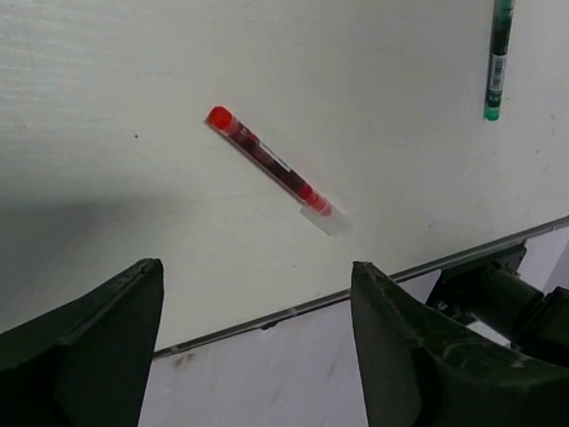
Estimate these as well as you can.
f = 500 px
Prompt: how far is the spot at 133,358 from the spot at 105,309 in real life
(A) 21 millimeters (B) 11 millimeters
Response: A

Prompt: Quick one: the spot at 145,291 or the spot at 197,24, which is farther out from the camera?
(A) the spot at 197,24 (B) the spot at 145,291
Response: A

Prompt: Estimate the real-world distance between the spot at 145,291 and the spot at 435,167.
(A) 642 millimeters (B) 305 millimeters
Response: B

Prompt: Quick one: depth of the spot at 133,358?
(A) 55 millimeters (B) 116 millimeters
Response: B

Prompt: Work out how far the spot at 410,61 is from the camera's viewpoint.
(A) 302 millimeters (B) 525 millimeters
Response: A

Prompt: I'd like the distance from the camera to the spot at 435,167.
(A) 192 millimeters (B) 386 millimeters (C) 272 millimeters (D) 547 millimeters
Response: B

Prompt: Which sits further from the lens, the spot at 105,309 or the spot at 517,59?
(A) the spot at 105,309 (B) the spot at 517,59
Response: B

